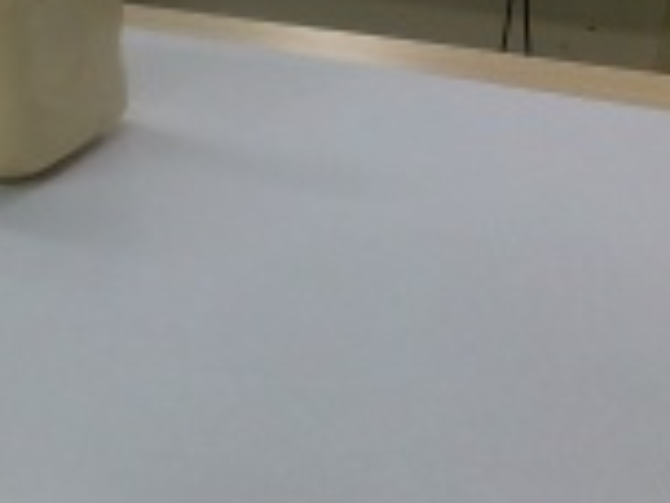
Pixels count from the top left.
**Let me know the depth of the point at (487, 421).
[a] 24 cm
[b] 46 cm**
[a] 24 cm

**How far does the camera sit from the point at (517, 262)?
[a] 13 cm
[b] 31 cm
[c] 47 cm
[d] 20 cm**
[b] 31 cm

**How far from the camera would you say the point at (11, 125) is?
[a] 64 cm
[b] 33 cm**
[b] 33 cm

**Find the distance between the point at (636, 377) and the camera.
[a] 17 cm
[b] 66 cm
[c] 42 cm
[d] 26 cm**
[d] 26 cm

